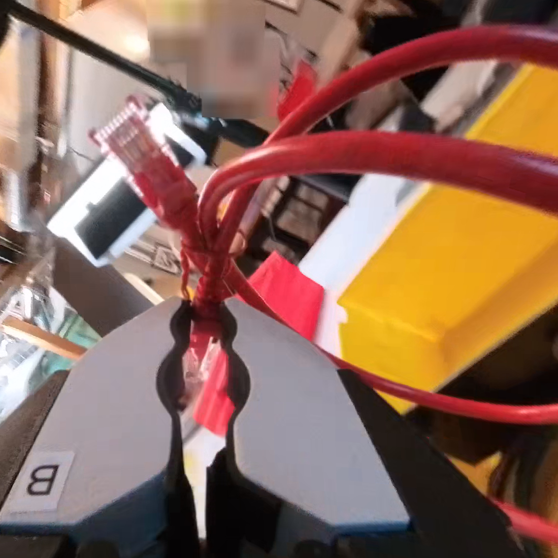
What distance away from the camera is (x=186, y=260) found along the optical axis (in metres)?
0.12

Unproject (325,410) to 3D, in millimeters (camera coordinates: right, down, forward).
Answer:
(9, 27, 84)

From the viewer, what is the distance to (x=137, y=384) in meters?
0.08

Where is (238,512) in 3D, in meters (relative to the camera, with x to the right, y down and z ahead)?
(-0.007, 0.043, 0.069)

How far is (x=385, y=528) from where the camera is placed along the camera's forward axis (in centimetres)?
6.2

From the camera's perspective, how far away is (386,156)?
6.8 cm

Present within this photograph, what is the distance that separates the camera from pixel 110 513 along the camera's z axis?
5.7 centimetres

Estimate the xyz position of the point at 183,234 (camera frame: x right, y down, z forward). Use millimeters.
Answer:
(-28, -12, 114)

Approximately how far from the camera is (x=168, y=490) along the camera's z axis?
0.208 feet

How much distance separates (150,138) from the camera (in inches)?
3.74

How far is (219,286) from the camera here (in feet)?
0.41

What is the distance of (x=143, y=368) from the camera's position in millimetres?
89
